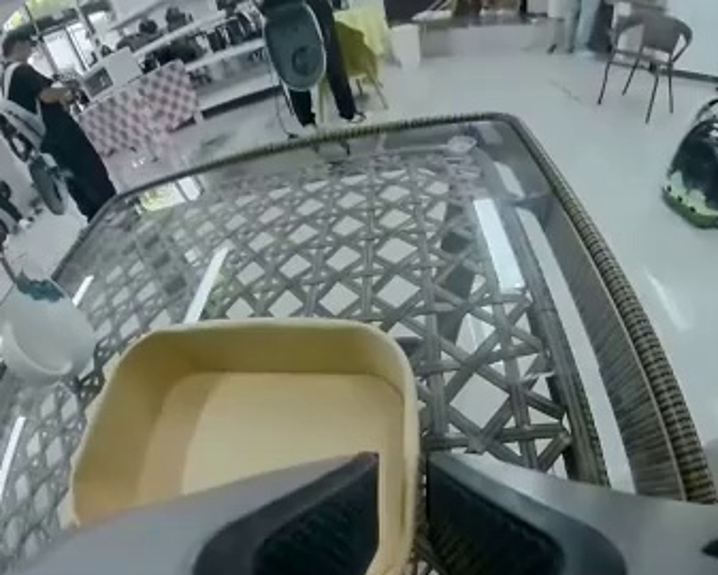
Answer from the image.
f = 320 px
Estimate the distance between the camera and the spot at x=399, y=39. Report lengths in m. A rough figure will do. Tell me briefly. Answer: The spot at x=399, y=39 is at a depth of 2.91m.
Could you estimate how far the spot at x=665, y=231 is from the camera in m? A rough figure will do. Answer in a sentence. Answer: The camera sees the spot at x=665, y=231 at a depth of 0.93m.
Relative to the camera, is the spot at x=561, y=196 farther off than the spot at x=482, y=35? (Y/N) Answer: N
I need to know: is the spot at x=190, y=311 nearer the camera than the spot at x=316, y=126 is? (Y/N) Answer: Y
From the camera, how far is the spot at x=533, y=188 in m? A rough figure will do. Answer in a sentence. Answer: In this image, the depth of the spot at x=533, y=188 is roughly 0.26m.
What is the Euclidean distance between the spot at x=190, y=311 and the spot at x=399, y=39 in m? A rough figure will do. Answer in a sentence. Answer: The actual distance between the spot at x=190, y=311 and the spot at x=399, y=39 is close to 3.78m.
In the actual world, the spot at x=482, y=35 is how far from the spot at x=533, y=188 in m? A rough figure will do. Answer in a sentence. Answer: Taking depth into account, the spot at x=482, y=35 and the spot at x=533, y=188 are 3.97m apart.
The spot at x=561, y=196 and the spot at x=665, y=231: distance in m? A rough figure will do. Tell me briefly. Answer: Straight-line distance, the spot at x=561, y=196 to the spot at x=665, y=231: 1.26m.
